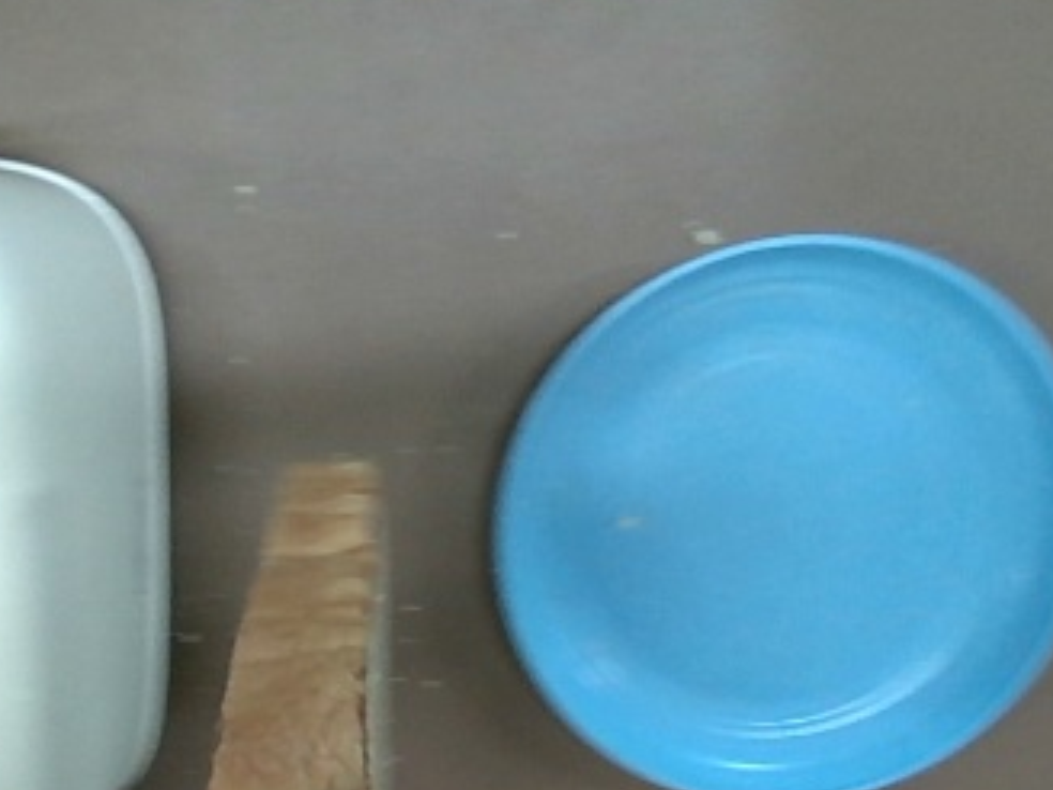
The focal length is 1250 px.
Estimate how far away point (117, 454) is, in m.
0.36
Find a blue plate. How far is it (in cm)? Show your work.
Location: (794, 534)
Edge pixels: (671, 271), (920, 768)
Size in pixels = √((920 - 671)² + (768 - 271)²) = 556 px
Actual size ≈ 19.6 cm
Distance from the camera = focal length × actual size / size in pixels = 1250 × 19.6 / 556 = 44.1 cm
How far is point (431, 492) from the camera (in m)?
0.44
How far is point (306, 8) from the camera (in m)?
0.40
